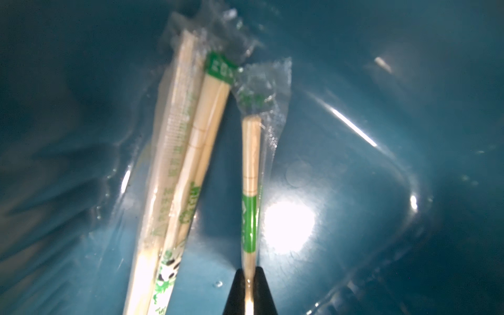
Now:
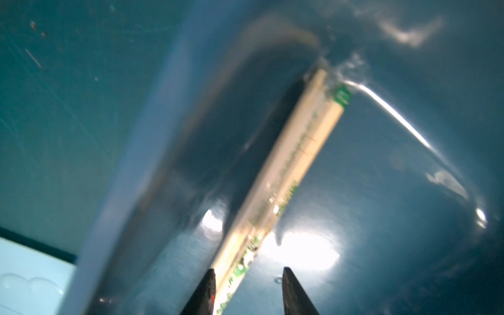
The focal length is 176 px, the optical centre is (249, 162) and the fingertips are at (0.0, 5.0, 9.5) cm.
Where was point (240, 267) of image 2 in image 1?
[160, 283]
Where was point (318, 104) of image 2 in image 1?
[192, 82]
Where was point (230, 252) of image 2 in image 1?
[143, 274]
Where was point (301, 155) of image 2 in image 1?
[189, 150]
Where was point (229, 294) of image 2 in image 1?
[159, 309]
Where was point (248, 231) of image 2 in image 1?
[159, 244]
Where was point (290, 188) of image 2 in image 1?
[189, 190]
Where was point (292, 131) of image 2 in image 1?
[168, 123]
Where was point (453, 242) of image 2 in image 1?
[394, 226]
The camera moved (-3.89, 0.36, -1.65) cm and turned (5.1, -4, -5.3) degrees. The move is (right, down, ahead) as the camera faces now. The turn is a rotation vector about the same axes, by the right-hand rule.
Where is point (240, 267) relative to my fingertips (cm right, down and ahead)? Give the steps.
Match in image 1: (160, 283)
Lens distortion: small
Corrected for the turn = (160, 283) rotated by (-5.1, 4, 5.3) degrees = (158, 294)
Shift in x = 158 − 240 = -82 px
Pixels from centre = 158 − 249 = -91 px
Depth = (focal length × move right − pixels from centre × move ahead) / shift = (176 × (-3.89) − (-91) × (-1.65)) / (-82) = (-684.64 − 150.15) / (-82) = -834.79 / (-82) = 10.2 cm
Right of the camera ≈ -0.5 cm
Down from the camera ≈ 5.6 cm
From the fingertips = (right, down, depth) − fingertips = (-0.5, 5.6, 10.2) − (0.0, 5.0, 9.5) = (-0.5, 0.6, 0.7) cm
Is that point where the fingertips would close? yes
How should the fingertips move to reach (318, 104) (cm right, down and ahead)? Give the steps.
Match in image 1: (192, 82)
Lens distortion: small
Corrected for the turn = (192, 82) rotated by (-5.1, 4, 5.3) degrees = (214, 97)
Shift in x = 214 − 318 = -104 px
Pixels from centre = 214 − 249 = -35 px
Depth = (focal length × move right − pixels from centre × move ahead) / shift = (176 × (-3.89) − (-35) × (-1.65)) / (-104) = (-684.64 − 57.75) / (-104) = -742.39 / (-104) = 7.1 cm
Right of the camera ≈ 2.8 cm
Down from the camera ≈ -2.2 cm
From the fingertips = (right, down, depth) − fingertips = (2.8, -2.2, 7.1) − (0.0, 5.0, 9.5) = (2.8, -7.2, -2.4) cm
Is that point where the fingertips would close? no
